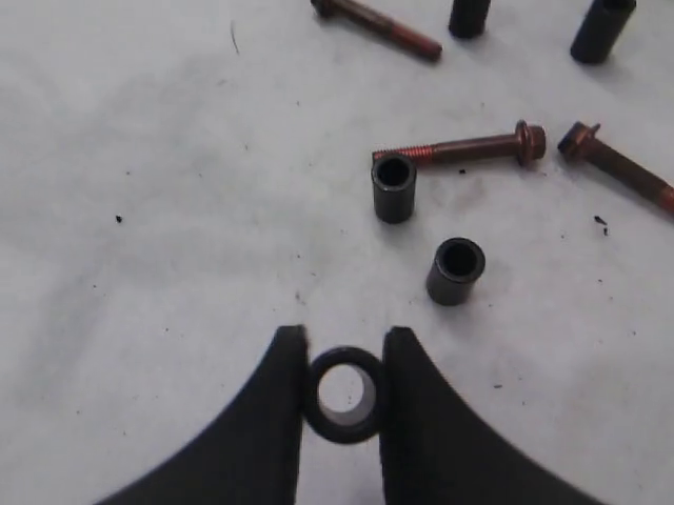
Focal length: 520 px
> Please tell me the depth of the sleeve located at 347,399 as seen from the camera.
191 millimeters
> What distance is there between the spot at pixel 268,36 and the spot at pixel 143,349?
157 millimeters
> what depth is the spot at pixel 250,427 at
77 millimeters
> how far is it the spot at pixel 250,427 to the sleeve located at 347,399
121 millimeters
> Less than 400 millimeters from the camera: is that where the spot at pixel 359,34 is?
yes
> Compared with the spot at pixel 530,340, is the spot at pixel 268,36 farther from the camera?
yes
